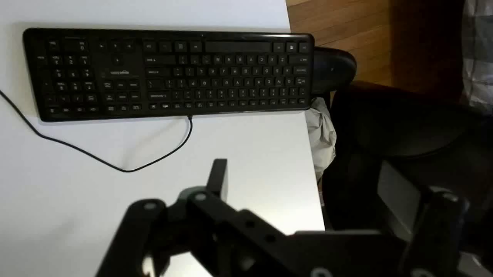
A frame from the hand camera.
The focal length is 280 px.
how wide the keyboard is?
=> 136 mm
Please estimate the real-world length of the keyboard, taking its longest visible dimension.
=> 451 mm
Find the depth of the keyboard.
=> 463 mm
